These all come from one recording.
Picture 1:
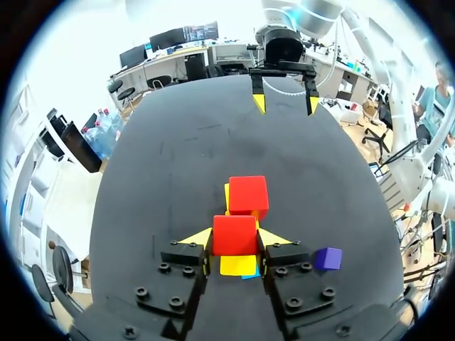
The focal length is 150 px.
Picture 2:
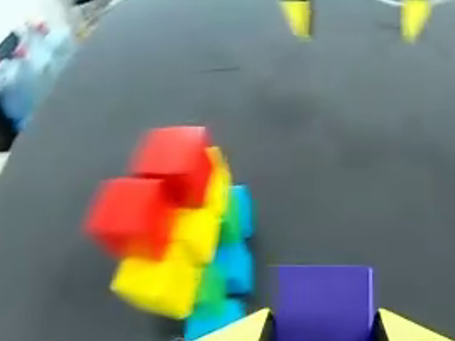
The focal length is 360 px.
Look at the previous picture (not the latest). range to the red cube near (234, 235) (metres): 0.10
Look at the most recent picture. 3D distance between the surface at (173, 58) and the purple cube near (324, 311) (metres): 0.44
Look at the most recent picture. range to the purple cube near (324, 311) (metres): 0.10
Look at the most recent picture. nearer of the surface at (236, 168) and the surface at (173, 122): surface at (236, 168)
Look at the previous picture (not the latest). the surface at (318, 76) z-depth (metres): 1.32
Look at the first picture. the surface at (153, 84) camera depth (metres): 1.25
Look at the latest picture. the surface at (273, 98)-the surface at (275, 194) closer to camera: surface at (275, 194)
